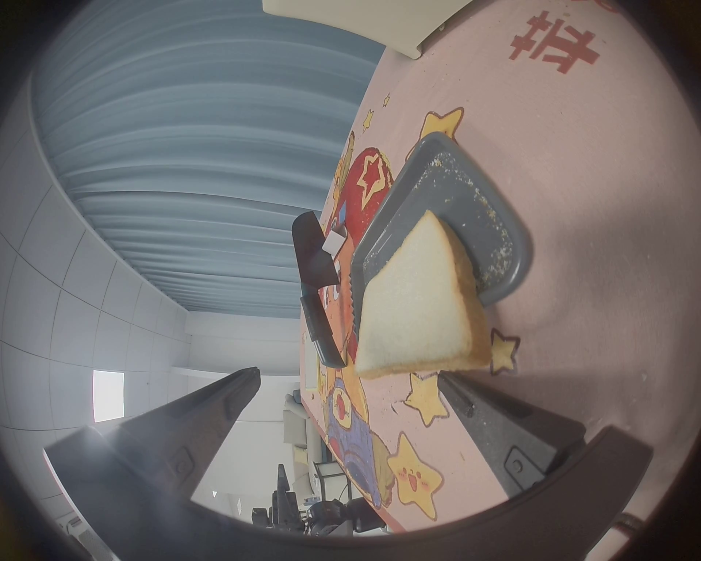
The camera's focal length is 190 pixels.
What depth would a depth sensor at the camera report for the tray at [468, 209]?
79mm
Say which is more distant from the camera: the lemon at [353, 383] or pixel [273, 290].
not found
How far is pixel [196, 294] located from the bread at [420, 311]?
3226mm
